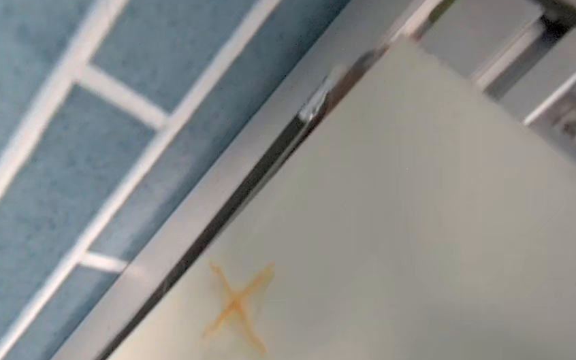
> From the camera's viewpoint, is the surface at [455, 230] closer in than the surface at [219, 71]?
Yes.
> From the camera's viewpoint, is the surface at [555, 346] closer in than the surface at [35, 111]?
Yes.
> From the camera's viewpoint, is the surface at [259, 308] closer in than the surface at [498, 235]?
No.
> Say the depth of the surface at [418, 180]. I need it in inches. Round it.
It's roughly 5 inches from the lens.
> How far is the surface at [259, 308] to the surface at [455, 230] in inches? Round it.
My estimate is 2 inches.
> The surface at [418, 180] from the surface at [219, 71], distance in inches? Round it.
It comes to 3 inches.
